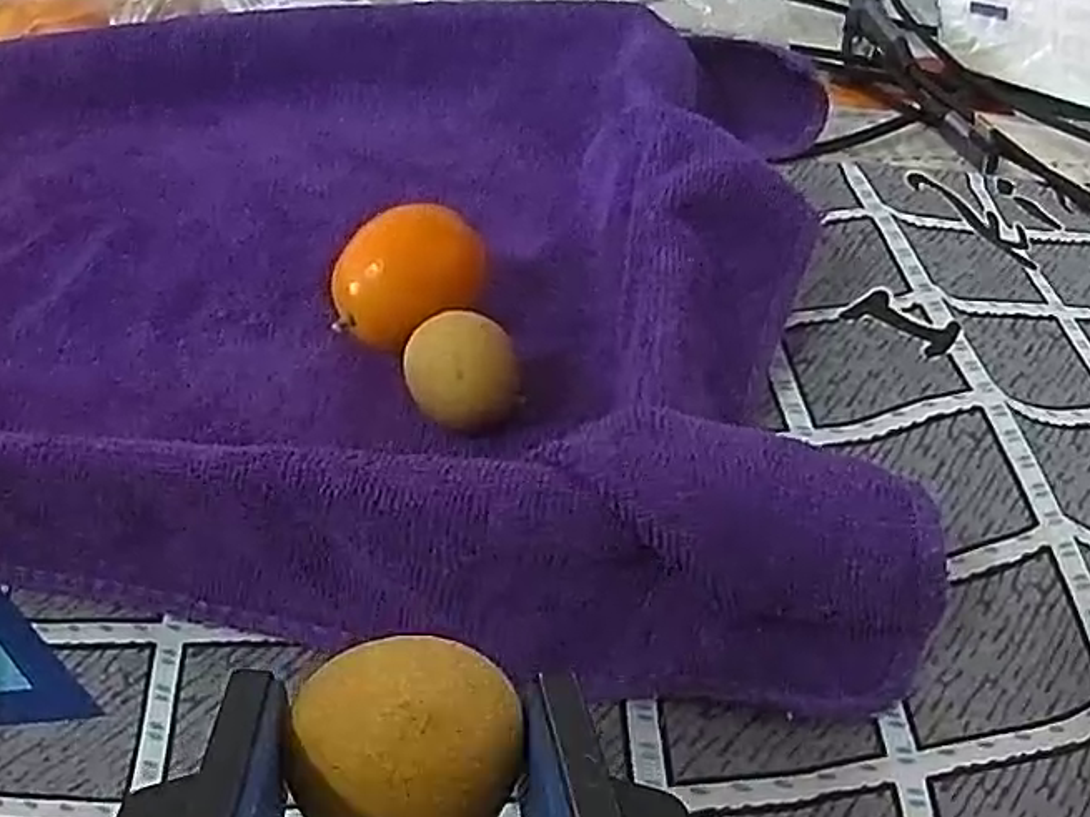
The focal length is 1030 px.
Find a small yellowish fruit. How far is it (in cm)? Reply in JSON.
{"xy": [460, 368], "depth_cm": 20.4}
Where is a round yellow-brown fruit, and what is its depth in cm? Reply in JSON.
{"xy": [405, 767], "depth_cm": 10.0}
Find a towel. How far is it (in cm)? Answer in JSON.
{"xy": [135, 310], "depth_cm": 26.1}
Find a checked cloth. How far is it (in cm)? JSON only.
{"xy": [1050, 643], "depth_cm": 15.3}
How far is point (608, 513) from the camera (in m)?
0.154
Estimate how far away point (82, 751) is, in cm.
17.4
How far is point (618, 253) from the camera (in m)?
0.236
